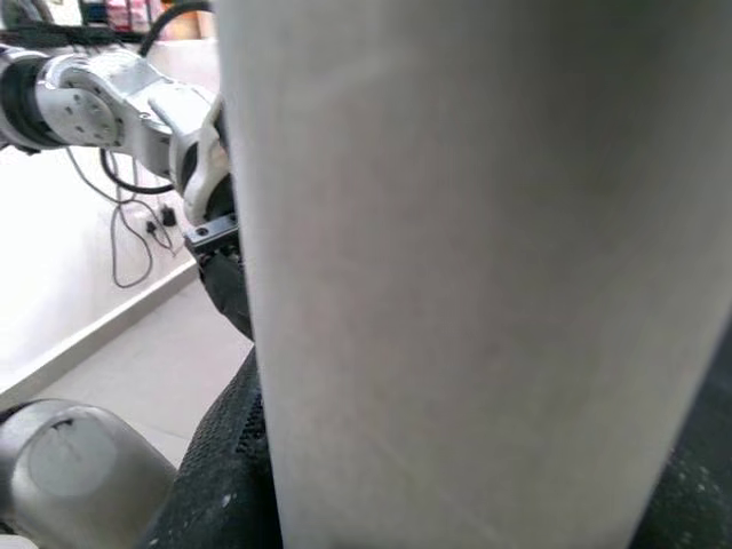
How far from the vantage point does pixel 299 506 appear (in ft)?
0.205

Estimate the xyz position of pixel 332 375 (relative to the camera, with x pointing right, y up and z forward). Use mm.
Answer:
(-4, -13, 55)

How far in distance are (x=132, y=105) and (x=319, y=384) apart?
0.289 m

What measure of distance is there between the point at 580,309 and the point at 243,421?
1.88 inches

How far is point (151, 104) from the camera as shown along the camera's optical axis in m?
0.282

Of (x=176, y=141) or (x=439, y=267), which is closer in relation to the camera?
(x=439, y=267)

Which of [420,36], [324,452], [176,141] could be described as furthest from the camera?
[176,141]

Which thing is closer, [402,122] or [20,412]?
[402,122]

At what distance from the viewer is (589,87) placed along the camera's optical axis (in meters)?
0.040

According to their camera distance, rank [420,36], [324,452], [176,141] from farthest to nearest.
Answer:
[176,141], [324,452], [420,36]

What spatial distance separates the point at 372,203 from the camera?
0.046m

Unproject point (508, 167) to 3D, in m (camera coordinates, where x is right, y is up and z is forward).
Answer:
(0.013, 0.009, 0.043)

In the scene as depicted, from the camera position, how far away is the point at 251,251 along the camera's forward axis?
57mm

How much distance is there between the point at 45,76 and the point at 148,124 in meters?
0.082

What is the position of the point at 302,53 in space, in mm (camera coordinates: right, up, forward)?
(-6, 20, 43)

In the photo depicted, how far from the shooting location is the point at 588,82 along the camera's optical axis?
40mm

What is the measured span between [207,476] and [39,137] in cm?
34.3

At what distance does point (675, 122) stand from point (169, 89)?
1.030ft

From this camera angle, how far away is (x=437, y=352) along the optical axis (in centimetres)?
5.1

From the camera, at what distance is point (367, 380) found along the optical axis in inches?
2.13

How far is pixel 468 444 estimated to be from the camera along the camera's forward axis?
0.055 meters

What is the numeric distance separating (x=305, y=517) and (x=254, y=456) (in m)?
0.011

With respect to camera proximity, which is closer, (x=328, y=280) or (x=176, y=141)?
(x=328, y=280)
